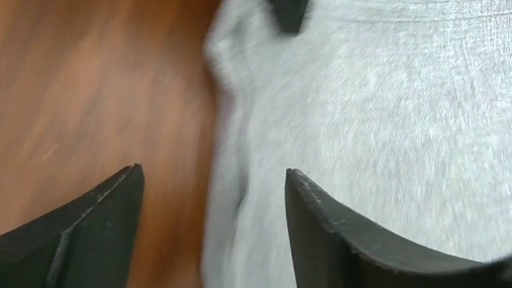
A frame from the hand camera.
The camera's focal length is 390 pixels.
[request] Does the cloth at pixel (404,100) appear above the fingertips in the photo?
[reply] Yes.
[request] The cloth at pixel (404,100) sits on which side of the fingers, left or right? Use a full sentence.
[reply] Horizontally, the cloth at pixel (404,100) is offset from the gripper to the right.
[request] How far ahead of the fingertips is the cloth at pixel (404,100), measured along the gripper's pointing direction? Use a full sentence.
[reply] The forward offset of the cloth at pixel (404,100) from the gripper's fingertips along the gripper's axis is 2.8 in.
